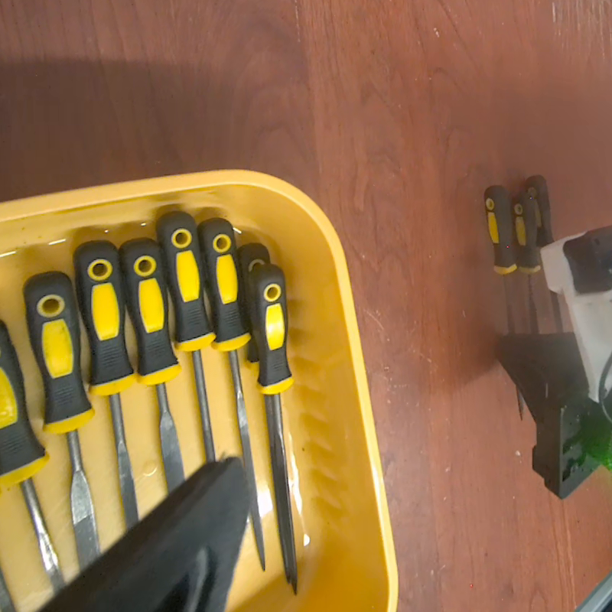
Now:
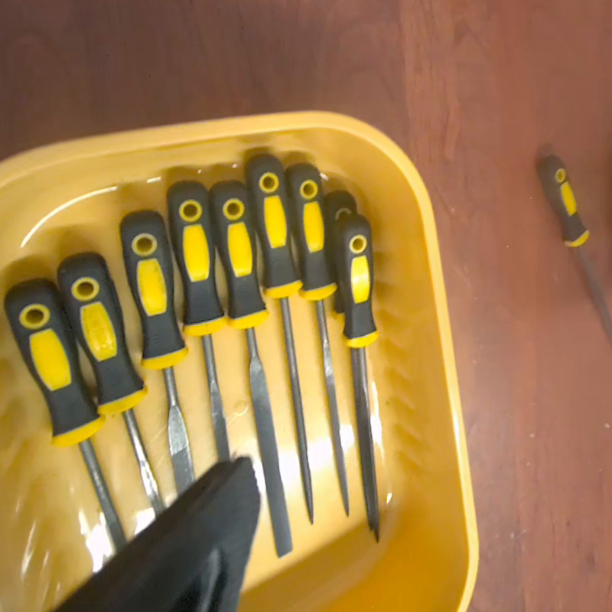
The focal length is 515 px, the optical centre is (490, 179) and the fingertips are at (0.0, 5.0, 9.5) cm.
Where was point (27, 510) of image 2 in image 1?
out of view
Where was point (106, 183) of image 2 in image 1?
[8, 247]
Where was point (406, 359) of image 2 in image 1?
[322, 401]
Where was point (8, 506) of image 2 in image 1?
out of view
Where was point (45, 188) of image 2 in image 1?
out of view
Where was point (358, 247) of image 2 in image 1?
[272, 296]
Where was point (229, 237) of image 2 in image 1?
[140, 294]
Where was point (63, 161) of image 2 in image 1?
out of view
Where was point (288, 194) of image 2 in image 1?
[200, 249]
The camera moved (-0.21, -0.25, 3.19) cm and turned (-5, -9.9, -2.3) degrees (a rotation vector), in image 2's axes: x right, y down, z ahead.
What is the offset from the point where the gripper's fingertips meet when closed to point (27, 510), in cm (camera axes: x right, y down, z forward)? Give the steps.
Match in image 1: out of view, so can't triangulate
Depth ≈ 18.6 cm
Right of the camera ≈ -16.9 cm
Down from the camera ≈ 11.3 cm
From the fingertips = (right, down, depth) - fingertips = (-16.9, 11.3, 18.6) - (0.0, 5.0, 9.5) = (-16.9, 6.3, 9.1) cm
Between the fingers? no
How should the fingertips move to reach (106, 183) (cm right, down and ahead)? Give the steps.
Match in image 1: (8, 247)
Lens distortion: small
Corrected for the turn = (8, 247) rotated by (5, 9.9, 2.3) degrees = (154, 181)
Parallax in x = 154 - 106 = 48 px
Pixels from centre = 154 - 490 = -336 px
Depth = (focal length × move right - pixels from centre × move ahead) / parallax = (515 × (-0.21) - (-336) × 3.19) / 48 = (-108.15 - (-1071.84)) / 48 = 963.69 / 48 = 20.1 cm
Right of the camera = (x - centre x) × depth / focal length = (106 - 490) × 20.1 / 515 = -15.0 cm
Down from the camera = (y - centre y) × depth / focal length = (183 - 179) × 20.1 / 515 = 0.2 cm
From the fingertips = (right, down, depth) - fingertips = (-15.0, 0.2, 20.1) - (0.0, 5.0, 9.5) = (-15.0, -4.8, 10.6) cm
Between the fingers? no
